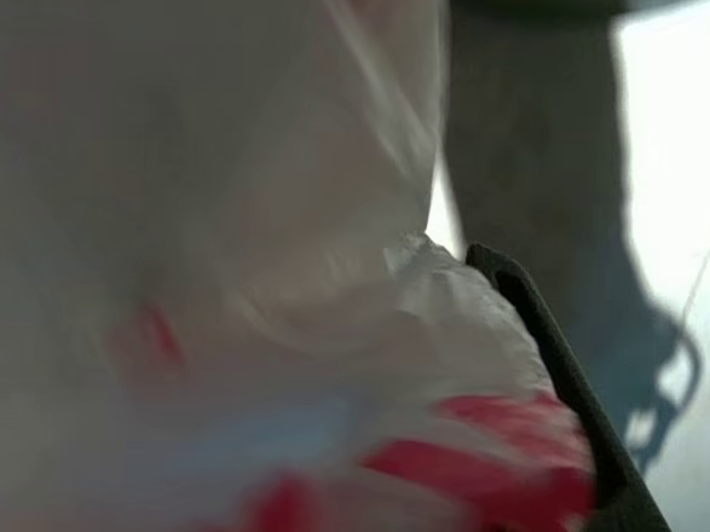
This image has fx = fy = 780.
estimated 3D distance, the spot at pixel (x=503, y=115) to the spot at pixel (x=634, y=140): 2.8 inches
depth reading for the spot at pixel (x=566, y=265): 17.1 inches
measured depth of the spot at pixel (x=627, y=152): 15.2 inches
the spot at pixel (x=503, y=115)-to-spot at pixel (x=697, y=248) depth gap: 2.6 inches
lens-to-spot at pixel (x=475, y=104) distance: 14.2 inches
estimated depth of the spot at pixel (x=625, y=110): 14.6 inches
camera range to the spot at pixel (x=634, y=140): 15.0 inches
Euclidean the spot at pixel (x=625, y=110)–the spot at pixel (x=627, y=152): 1.0 inches
